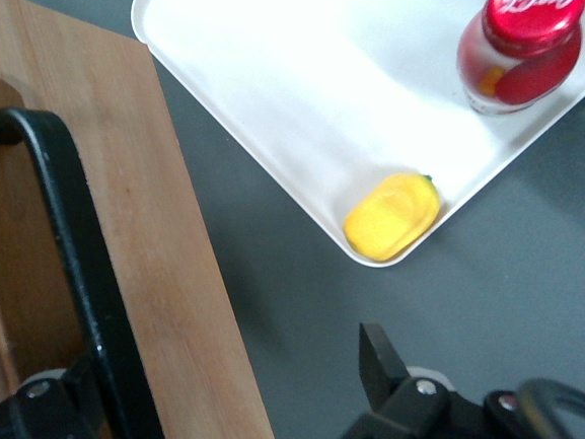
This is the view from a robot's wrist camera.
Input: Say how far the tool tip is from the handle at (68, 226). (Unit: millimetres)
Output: 77 mm
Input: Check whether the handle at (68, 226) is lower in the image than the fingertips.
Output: no
